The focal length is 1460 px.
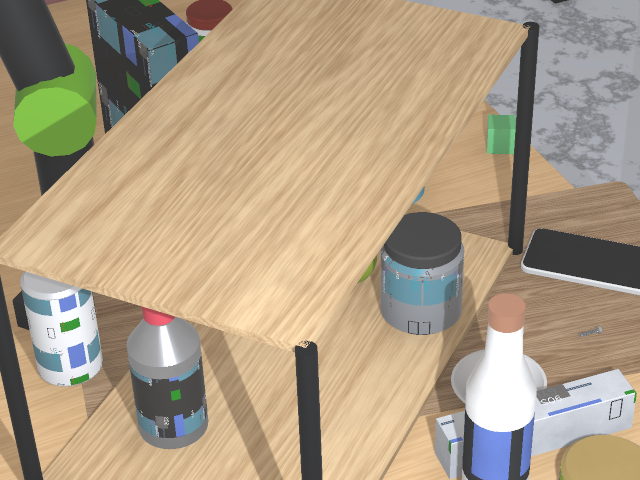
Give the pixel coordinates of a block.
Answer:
[501,134]

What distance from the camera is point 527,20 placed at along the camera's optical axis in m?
3.729

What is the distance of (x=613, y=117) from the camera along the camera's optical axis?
336.8 centimetres

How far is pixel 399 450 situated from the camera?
4.532 ft

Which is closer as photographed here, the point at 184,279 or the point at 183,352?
the point at 184,279

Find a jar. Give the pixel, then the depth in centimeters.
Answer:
(422, 274), 144.1 centimeters

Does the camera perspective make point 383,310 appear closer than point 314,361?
No

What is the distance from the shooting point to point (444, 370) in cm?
146.1

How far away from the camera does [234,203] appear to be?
1.221m

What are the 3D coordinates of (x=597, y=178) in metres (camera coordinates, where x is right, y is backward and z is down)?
(0.606, -3.182, -0.134)

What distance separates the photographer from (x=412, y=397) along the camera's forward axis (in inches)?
56.11

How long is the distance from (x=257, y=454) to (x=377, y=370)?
16.1 centimetres

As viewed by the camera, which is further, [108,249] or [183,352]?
[183,352]

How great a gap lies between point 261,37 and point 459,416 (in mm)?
417

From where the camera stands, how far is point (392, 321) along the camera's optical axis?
4.905 feet

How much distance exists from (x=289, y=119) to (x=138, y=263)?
0.768 feet

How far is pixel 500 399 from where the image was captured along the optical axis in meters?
1.220

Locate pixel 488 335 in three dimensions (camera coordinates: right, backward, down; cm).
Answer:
(13.9, -120.5, 7.9)

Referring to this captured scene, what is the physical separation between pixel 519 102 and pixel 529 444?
1.273ft
